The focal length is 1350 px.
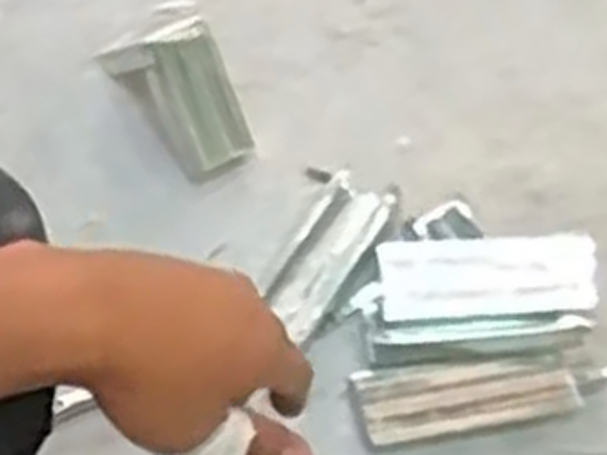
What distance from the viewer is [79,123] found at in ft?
3.211

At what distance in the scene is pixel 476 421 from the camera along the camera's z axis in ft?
2.790

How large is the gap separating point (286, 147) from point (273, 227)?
5.8cm

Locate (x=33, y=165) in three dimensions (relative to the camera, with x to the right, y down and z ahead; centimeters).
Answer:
(-19.6, -4.5, 97.3)

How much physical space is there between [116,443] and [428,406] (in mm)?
197

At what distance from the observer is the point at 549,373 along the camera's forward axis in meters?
0.864

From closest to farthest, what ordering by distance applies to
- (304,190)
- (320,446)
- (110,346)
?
(110,346)
(320,446)
(304,190)

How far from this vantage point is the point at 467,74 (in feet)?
3.125

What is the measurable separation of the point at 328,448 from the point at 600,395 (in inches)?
7.13

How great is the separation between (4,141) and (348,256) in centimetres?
27.3

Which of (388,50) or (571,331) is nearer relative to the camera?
(571,331)

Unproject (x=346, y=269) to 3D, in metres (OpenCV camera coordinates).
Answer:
(0.028, 0.028, 0.883)

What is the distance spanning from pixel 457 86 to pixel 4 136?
32.6cm

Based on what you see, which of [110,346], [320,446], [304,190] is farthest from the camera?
[304,190]

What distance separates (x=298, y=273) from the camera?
893 mm

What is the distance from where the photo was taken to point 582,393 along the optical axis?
86.4cm

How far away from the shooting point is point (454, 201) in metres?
0.921

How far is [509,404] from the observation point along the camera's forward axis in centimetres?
85.7

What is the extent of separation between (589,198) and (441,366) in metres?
0.168

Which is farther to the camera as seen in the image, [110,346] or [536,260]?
[536,260]

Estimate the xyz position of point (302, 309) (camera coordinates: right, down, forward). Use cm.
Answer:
(-0.1, 5.4, 88.1)

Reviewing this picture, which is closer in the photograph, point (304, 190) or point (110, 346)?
point (110, 346)

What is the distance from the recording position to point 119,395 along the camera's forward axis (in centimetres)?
45.7
